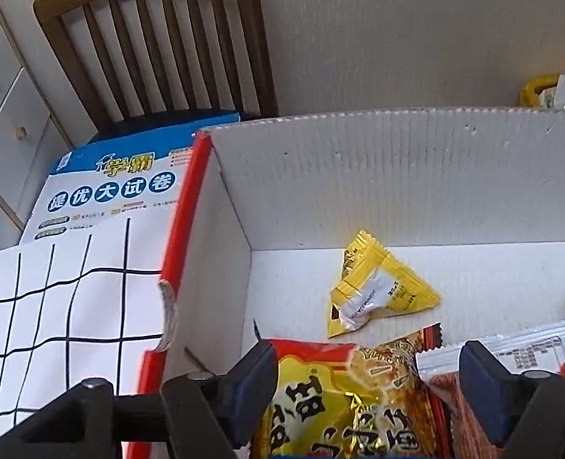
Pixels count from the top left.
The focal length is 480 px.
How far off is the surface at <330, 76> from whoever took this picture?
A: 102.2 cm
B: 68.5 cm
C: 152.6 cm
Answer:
A
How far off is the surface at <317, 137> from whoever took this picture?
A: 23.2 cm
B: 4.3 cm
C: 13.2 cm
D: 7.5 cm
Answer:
A
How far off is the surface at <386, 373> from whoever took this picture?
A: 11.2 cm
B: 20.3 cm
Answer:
B
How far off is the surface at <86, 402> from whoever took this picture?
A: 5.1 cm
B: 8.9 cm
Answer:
B
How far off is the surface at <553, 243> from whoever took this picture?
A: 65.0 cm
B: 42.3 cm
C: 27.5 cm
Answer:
C
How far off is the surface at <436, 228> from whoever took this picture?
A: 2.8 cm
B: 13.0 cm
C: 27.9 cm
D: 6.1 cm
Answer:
C
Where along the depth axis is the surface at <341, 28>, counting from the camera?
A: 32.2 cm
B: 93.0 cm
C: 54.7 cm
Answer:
B
